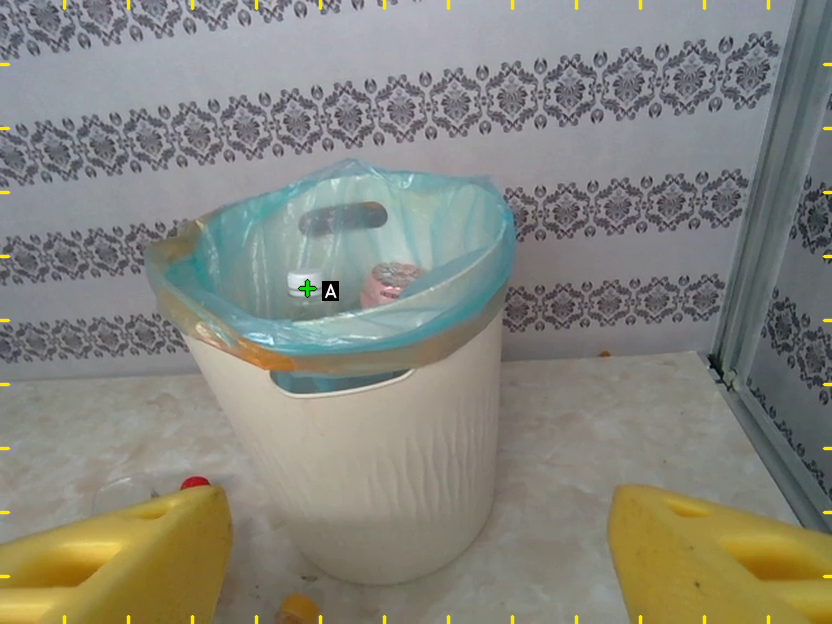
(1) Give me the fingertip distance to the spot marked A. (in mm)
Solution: Approx. 342 millimeters
